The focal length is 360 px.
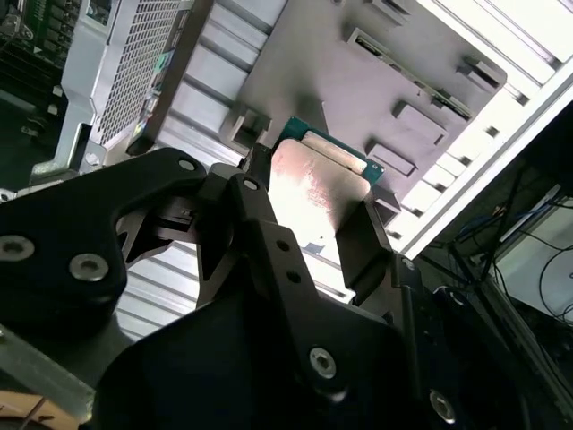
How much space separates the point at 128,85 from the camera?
24.8 cm

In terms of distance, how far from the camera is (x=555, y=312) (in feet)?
4.935

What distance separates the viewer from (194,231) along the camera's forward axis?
4.40 inches

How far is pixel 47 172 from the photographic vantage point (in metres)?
0.235

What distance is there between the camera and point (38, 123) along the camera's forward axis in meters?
0.332

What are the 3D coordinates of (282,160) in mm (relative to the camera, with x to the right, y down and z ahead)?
(-1, -20, 142)

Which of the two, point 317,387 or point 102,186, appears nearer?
point 317,387

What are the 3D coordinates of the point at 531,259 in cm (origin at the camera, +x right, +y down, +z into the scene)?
(94.0, 18.0, 134.1)

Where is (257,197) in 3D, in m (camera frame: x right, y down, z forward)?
(-0.009, -0.005, 0.110)

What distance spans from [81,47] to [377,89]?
26.1 cm

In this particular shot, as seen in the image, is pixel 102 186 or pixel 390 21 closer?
pixel 102 186

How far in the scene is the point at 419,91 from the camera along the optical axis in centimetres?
34.9

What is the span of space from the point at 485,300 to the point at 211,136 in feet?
3.483

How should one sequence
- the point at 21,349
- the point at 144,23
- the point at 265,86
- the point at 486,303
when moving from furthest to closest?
the point at 486,303, the point at 265,86, the point at 144,23, the point at 21,349

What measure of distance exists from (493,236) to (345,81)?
4.100 ft

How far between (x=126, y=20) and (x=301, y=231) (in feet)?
0.486

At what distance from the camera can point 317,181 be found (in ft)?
0.484

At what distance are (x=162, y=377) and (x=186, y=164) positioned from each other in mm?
69

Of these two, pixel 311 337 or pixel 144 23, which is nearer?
pixel 311 337

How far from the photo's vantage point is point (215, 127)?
378mm

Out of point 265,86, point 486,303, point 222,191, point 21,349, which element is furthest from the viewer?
point 486,303

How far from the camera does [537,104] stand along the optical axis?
0.360 m

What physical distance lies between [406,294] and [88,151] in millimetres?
216
